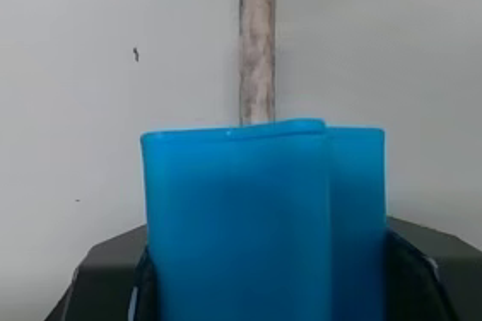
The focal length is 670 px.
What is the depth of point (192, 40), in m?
0.12
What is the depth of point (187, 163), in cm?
8.3
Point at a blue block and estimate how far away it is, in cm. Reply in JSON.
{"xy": [264, 212], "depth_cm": 8.1}
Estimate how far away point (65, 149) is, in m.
0.11
